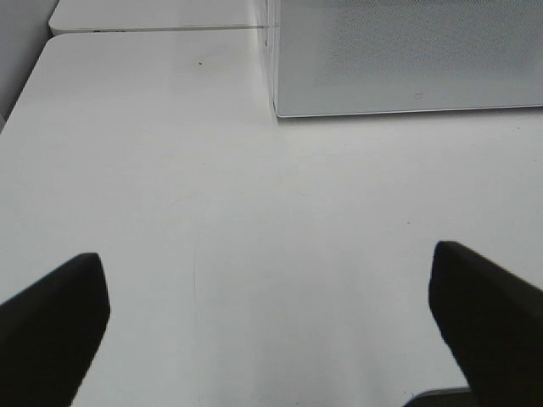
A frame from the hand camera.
- checking depth order, the point at 471,69 or the point at 534,298 nearer the camera?
= point at 534,298
- Depth estimate for the point at 293,47, please. [metres] Round it. Number only.
= 0.45
- The point at 246,339 — depth, in metres? Round it. Number only.
= 0.35
- What is the depth value of the point at 478,280, in metres? Round it. Number only.
= 0.10
- Range to the point at 26,362, in metres? Round it. Number only.
= 0.08
